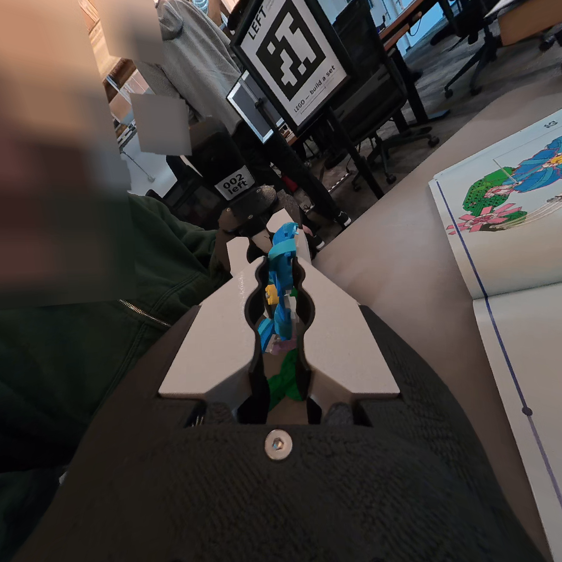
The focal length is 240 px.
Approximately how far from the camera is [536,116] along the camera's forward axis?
0.233 m

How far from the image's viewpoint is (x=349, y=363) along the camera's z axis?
72 millimetres

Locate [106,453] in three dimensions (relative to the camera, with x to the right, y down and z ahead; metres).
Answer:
(-0.039, 0.038, 0.052)

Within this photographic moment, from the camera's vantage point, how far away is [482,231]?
16.4 centimetres

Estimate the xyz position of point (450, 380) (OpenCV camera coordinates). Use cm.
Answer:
(10.0, 5.8, 13.9)

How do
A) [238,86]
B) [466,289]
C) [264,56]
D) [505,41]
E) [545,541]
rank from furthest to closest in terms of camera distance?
1. [238,86]
2. [264,56]
3. [505,41]
4. [466,289]
5. [545,541]

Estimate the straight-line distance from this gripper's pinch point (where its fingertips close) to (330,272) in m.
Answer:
0.160

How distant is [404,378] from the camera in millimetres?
68

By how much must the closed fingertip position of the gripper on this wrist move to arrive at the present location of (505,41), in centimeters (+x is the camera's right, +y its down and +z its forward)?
(25.8, -26.1, 11.7)

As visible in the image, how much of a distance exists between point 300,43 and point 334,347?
2.788 feet

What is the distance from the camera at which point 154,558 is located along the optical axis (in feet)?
0.121

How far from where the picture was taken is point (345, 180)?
8.427 feet

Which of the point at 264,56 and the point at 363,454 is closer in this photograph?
the point at 363,454

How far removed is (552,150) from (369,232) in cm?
15.8

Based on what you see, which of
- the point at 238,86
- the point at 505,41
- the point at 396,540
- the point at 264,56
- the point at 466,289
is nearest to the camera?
the point at 396,540

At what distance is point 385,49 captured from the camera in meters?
1.650

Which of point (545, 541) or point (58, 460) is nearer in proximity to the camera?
point (545, 541)

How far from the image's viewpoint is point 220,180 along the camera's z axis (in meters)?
0.246

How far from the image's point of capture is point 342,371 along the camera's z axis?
0.069 metres

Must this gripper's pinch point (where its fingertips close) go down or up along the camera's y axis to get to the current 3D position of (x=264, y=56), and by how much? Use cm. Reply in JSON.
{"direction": "up", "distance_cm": 63.0}

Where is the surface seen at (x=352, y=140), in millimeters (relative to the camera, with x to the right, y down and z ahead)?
(543, -1071, 1796)

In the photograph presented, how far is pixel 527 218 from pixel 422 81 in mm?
4202

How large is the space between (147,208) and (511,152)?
509 millimetres

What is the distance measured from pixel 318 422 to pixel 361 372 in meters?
0.133

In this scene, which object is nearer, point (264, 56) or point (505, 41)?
point (505, 41)

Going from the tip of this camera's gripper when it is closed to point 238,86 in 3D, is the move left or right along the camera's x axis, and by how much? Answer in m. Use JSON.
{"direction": "left", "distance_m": 0.235}

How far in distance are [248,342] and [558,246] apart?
17.6 cm
